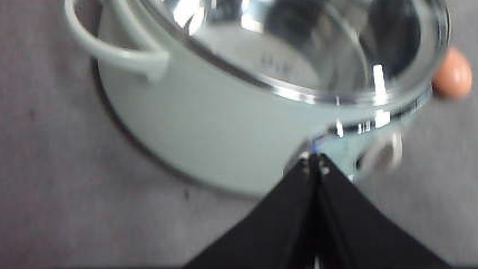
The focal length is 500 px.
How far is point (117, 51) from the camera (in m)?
0.268
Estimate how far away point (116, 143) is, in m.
0.367
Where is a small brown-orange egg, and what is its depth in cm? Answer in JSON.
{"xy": [454, 76], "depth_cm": 52.8}
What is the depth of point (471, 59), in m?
0.599
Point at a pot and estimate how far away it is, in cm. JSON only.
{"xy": [273, 29], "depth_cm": 48.3}
